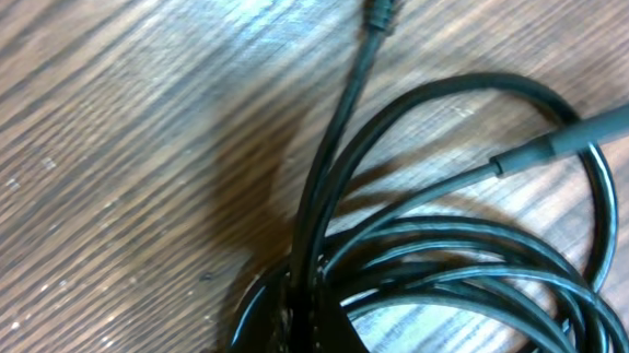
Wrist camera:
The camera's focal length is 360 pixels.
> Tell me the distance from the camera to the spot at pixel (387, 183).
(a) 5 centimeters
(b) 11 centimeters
b
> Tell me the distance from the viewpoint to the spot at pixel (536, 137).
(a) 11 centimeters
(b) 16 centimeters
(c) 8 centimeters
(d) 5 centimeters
a
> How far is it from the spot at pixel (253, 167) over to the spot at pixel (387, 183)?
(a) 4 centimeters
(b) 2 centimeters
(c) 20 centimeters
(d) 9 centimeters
a
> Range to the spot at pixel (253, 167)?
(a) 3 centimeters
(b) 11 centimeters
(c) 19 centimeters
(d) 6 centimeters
b
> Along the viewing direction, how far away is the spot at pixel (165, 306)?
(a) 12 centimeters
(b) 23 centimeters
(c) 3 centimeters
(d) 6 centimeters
a
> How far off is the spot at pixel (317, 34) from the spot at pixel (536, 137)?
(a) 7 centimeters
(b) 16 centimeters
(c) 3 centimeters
a
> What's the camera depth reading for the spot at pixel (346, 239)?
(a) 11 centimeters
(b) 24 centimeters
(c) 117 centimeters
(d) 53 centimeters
a
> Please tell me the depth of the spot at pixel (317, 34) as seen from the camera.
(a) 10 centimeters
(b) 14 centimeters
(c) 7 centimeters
a
